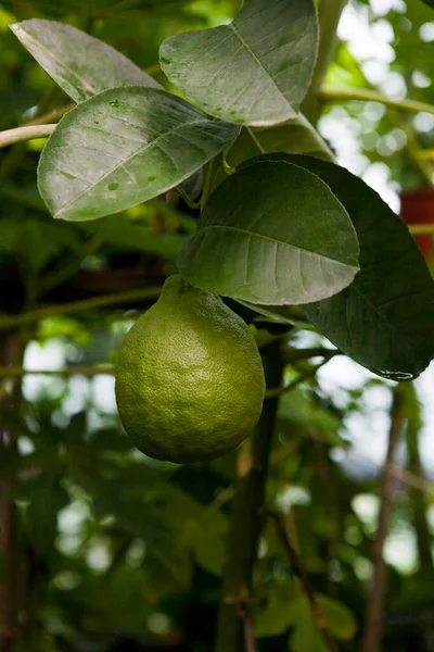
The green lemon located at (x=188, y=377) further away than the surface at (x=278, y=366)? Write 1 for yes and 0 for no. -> 0
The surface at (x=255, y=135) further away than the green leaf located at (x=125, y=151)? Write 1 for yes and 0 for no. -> 1
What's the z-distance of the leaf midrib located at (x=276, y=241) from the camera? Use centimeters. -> 53.8 centimeters
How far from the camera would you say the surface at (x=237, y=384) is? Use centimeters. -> 59.4 centimeters
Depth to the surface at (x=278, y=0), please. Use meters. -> 0.563 meters
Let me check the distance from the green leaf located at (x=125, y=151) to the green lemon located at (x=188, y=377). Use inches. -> 4.8 inches
